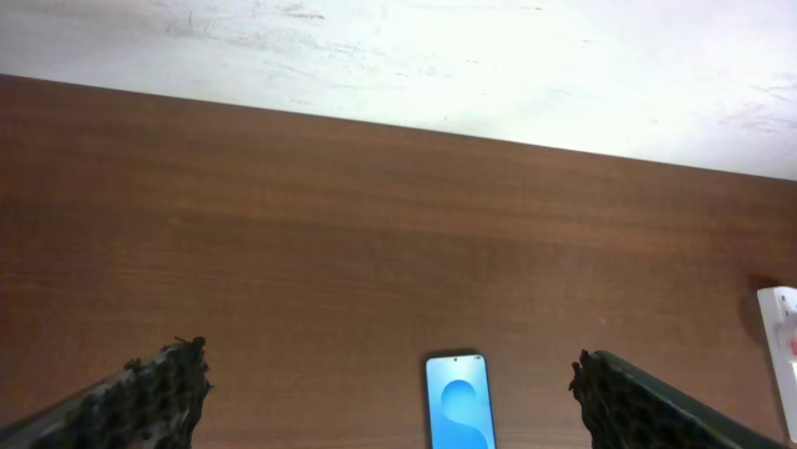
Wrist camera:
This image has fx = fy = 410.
The phone: lateral and vertical shift needed to align the TCP (centimetres)?
right by 7 / down by 30
What's the forward offset of the phone from the fingertips along the tool axis (centimetres)? Digits only.
27
